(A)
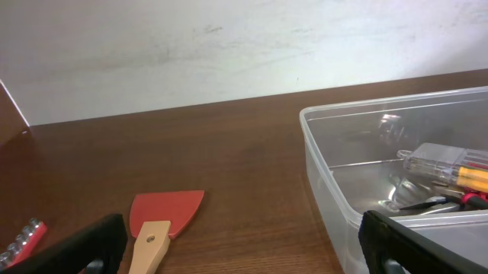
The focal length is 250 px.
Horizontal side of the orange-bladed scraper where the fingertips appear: right
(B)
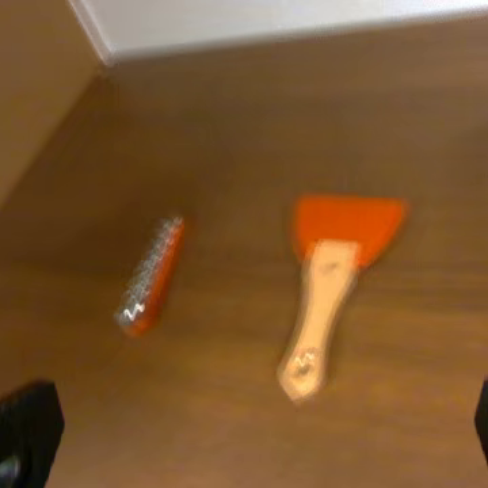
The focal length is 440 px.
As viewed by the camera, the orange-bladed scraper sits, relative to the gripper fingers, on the right.
